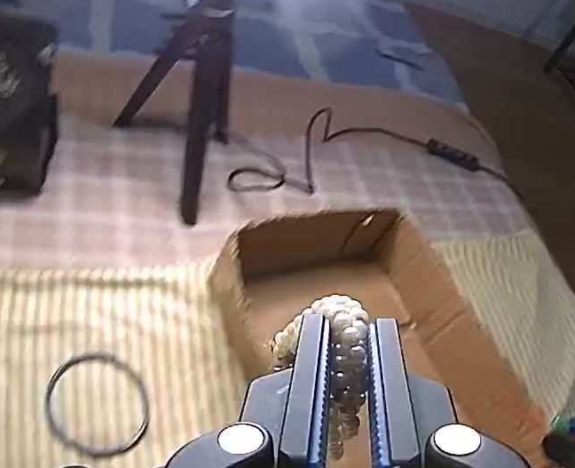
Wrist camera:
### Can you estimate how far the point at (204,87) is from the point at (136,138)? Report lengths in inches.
4.8 inches.

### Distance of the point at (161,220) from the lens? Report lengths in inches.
17.7 inches.

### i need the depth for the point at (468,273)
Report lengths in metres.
0.528 metres.

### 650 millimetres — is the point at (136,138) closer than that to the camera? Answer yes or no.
Yes.

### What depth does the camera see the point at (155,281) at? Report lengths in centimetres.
40.0 centimetres.

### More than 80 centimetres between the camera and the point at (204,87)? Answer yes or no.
No.

